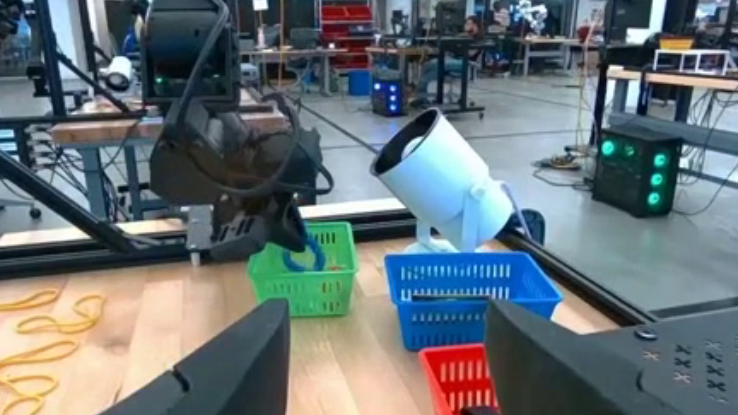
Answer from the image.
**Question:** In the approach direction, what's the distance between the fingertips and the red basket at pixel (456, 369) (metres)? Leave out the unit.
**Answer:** 0.261

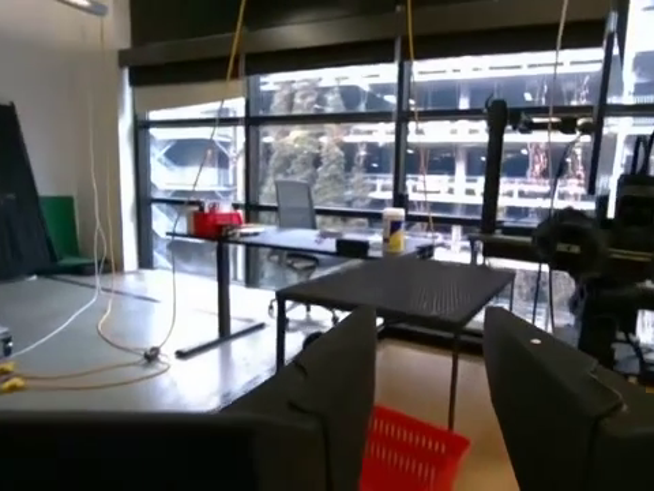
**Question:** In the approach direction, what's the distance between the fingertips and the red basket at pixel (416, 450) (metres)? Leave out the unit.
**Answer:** 0.239

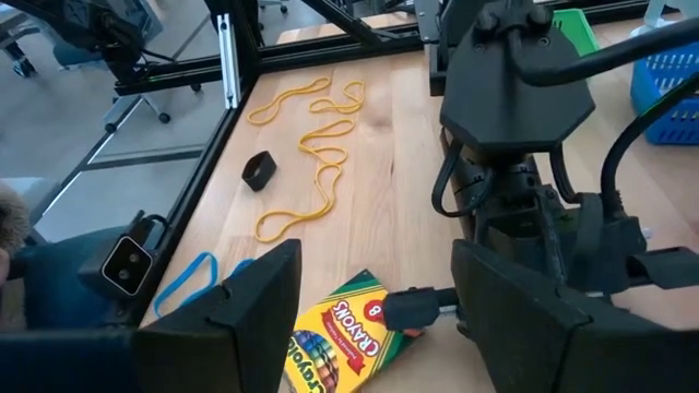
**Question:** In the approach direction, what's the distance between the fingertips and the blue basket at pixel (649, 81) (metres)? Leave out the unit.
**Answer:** 0.267

